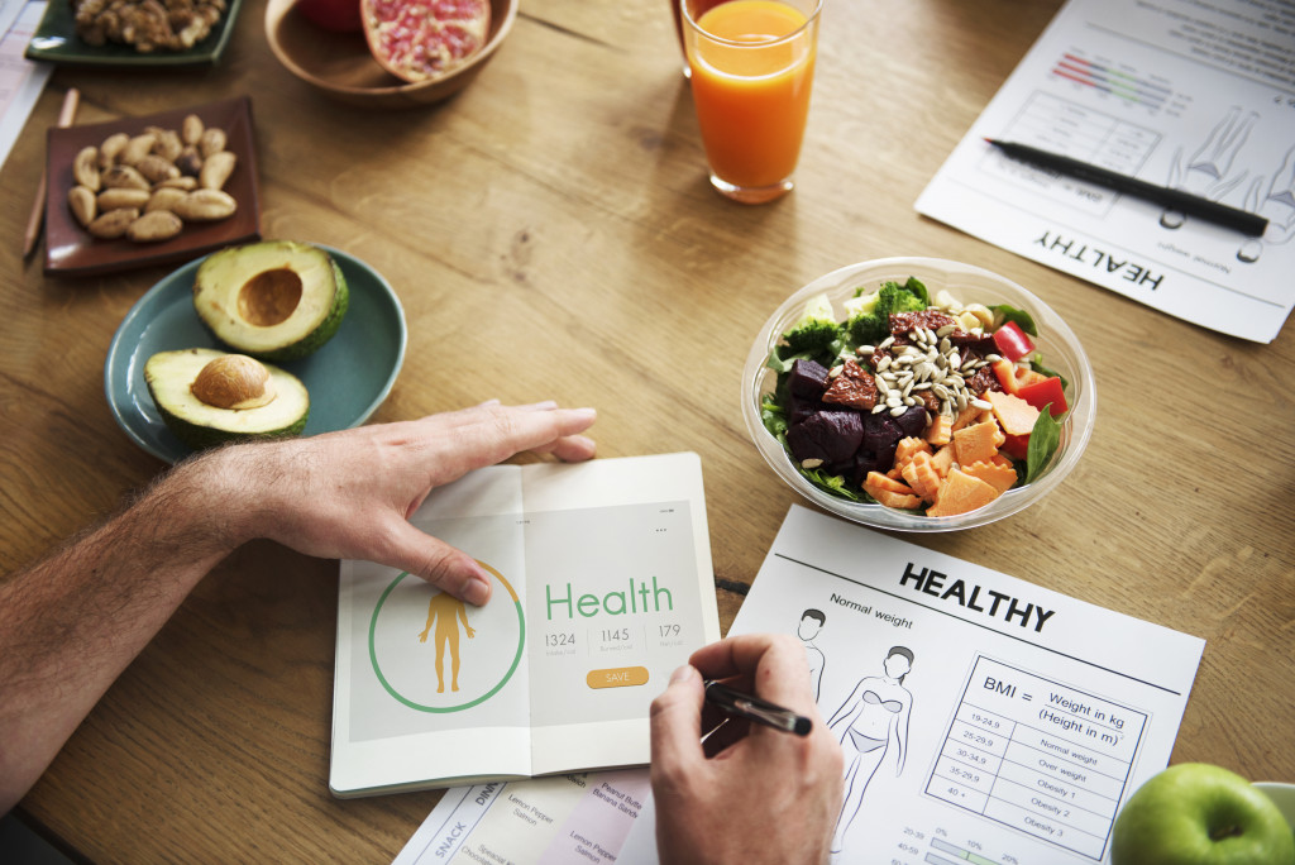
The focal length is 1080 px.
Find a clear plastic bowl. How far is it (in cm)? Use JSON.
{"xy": [965, 291], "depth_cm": 57.7}
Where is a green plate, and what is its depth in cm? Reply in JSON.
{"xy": [321, 373], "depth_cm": 60.1}
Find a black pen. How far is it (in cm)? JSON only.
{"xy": [1138, 187], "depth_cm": 61.3}
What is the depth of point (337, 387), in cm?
59.4
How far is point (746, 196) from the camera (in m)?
0.646
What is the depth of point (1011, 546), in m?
0.530
